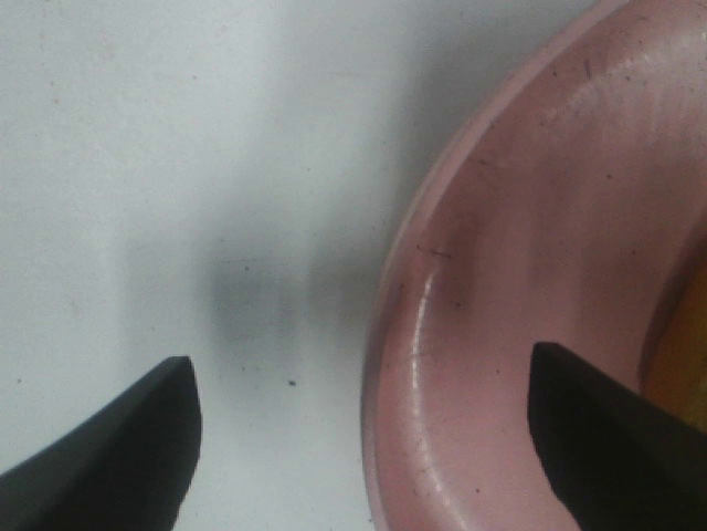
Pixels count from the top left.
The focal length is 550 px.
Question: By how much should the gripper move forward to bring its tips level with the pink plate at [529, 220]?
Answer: Around 3.7 cm to go.

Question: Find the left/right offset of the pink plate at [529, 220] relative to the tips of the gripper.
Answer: Just about 4.7 cm right.

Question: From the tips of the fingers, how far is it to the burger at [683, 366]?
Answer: That's about 8.7 cm.

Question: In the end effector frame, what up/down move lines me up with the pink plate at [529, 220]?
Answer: 2.6 cm up.

